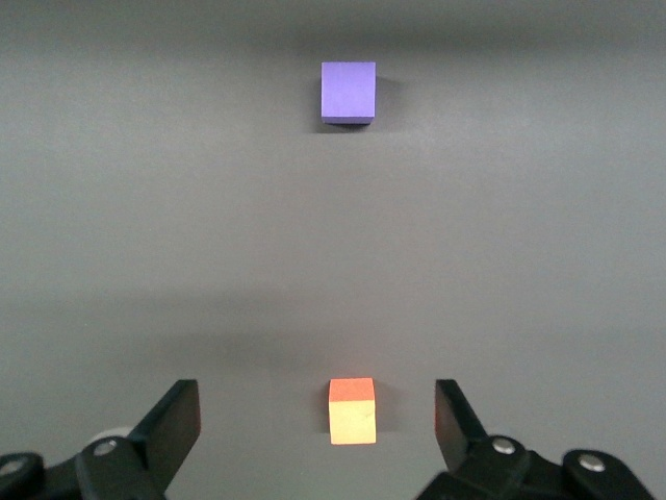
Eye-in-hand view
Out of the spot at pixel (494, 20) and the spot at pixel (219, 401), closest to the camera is the spot at pixel (494, 20).
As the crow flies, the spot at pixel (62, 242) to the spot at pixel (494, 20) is sixty-four centimetres.
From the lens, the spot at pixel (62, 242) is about fifty-five centimetres away.
